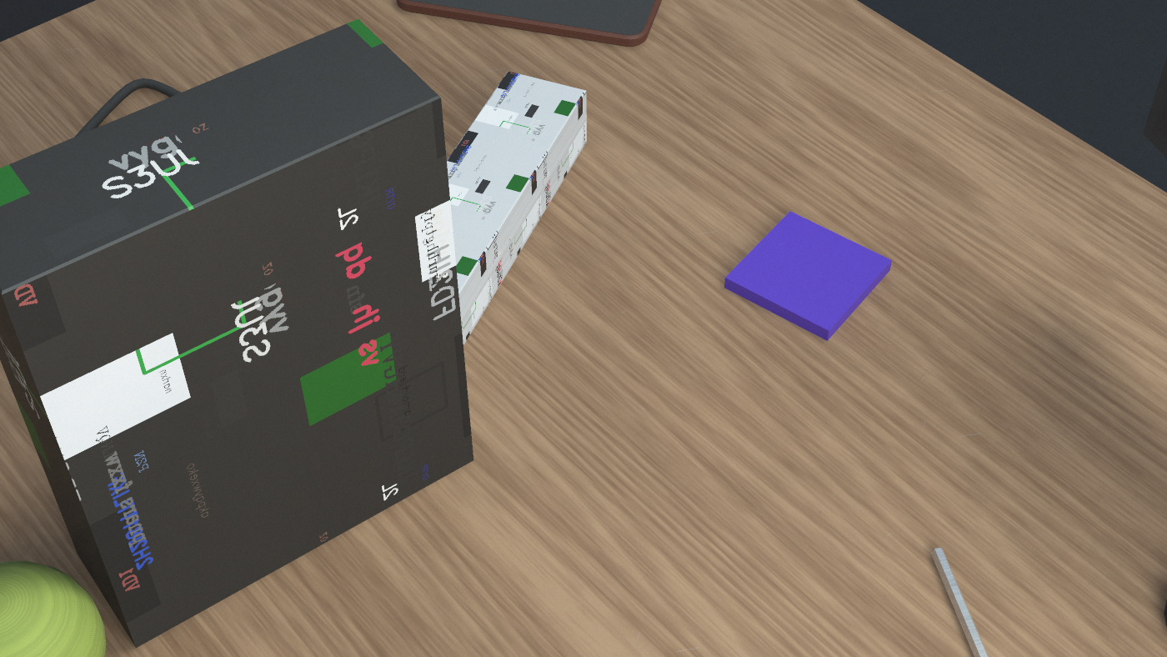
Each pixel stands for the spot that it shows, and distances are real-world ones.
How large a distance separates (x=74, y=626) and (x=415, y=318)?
177 mm

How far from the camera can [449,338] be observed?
692mm

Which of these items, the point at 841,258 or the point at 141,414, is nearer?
the point at 141,414

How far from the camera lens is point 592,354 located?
80.2cm

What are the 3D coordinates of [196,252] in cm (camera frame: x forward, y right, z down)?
(57.6, -13.4, -2.6)

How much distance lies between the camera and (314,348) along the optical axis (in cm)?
64.5

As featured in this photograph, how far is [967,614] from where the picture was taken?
0.694 metres

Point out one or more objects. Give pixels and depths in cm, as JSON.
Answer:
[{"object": "tile", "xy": [808, 275], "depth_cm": 82.7}]

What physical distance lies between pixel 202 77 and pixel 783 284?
36.3 centimetres

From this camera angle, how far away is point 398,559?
2.369 ft

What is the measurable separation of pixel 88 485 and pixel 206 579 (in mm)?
94

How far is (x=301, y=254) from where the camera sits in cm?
60.8

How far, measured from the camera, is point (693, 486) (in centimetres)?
74.8

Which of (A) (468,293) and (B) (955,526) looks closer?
(B) (955,526)

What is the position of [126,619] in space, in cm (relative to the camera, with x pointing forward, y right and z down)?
(67.6, -18.6, 11.8)

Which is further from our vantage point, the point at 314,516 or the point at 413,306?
the point at 314,516

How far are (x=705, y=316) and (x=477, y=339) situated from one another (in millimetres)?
113

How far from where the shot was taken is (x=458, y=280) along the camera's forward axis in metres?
0.785
